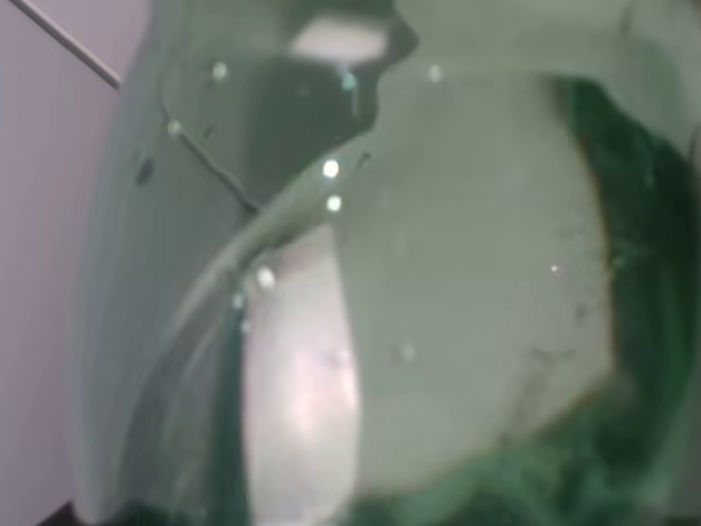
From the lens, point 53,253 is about 16.1 inches away.
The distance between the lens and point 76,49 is 15.9 inches.
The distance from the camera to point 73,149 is 16.1 inches.
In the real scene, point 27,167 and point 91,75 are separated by 2.6 inches, point to point.
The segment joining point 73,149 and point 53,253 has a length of 2.5 inches.
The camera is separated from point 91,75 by 16.2 inches.
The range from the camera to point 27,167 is 15.5 inches.
